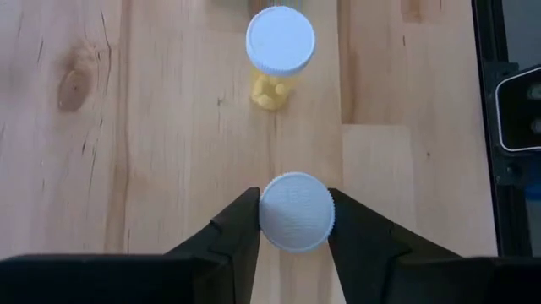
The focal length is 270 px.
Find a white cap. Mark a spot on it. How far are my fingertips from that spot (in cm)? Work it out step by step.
Where the fingertips would meet: at (297, 202), depth ~ 11.0 cm
White cap: at (281, 35), depth ~ 10.4 cm
Ahead = object depth - fingertip depth = 10.4 - 11.0 = -0.6 cm
Right of the fingertips ~ -0.7 cm
Down from the fingertips ~ -6.4 cm
Distance = sqrt(ahead**2 + right**2 + down**2) = sqrt((-0.6)**2 + (-0.7)**2 + (-6.4)**2) = 6.5 cm
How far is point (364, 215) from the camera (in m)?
0.079
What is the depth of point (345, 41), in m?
0.172
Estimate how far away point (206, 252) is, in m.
0.059
